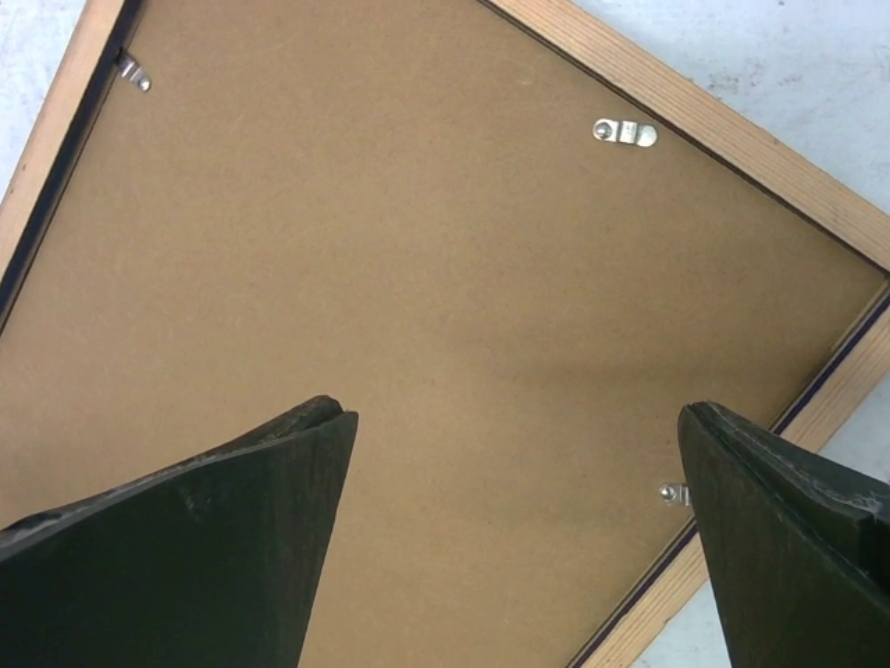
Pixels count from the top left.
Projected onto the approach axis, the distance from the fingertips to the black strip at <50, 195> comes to 13.7cm.
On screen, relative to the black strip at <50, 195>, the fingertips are lower.
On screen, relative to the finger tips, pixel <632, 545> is lower.
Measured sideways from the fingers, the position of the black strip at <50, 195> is 20.8cm to the left.
